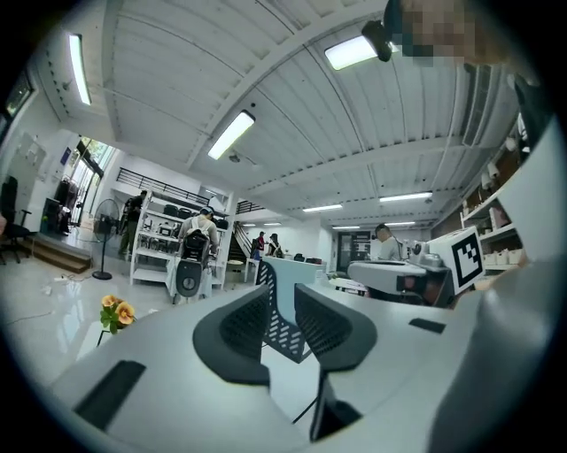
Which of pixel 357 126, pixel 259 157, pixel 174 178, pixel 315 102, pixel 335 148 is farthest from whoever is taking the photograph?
pixel 174 178

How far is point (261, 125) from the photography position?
5.715 feet

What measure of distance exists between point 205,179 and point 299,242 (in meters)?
4.050

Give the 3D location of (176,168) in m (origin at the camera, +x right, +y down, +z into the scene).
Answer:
(-2.542, -1.294, 2.634)

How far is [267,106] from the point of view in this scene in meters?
1.428

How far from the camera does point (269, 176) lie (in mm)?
3199

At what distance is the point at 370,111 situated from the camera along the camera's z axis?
1219mm

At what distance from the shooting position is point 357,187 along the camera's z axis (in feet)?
9.951

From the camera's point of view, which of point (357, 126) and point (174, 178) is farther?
point (174, 178)

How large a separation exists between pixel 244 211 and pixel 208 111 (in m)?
4.430

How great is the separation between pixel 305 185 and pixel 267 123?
76.25 inches

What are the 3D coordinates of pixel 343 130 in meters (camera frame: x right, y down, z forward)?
(0.909, -1.343, 1.635)

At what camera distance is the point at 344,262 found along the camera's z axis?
519.9 centimetres

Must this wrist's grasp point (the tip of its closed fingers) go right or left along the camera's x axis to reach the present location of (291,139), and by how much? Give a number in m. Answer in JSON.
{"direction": "right", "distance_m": 0.164}

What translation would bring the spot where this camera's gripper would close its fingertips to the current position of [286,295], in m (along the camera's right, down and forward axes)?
(0.009, 0.195, 0.301)

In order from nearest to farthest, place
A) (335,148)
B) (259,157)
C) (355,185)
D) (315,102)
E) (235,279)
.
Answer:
(315,102), (335,148), (259,157), (355,185), (235,279)

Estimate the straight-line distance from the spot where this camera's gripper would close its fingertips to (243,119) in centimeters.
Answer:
177.7

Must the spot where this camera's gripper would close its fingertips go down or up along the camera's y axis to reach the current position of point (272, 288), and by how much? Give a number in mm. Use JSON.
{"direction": "down", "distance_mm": 191}

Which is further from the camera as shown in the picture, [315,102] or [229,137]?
[229,137]

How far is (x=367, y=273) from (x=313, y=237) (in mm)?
5082

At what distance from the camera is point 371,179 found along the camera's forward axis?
8.411 feet

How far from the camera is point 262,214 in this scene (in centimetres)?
524.0

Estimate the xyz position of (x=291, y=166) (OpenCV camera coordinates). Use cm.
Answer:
(22.4, -117.1, 271.6)

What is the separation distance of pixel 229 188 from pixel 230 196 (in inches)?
9.20

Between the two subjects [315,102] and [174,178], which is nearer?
[315,102]

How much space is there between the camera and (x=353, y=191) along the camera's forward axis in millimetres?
3284

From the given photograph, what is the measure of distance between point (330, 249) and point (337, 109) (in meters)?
4.947
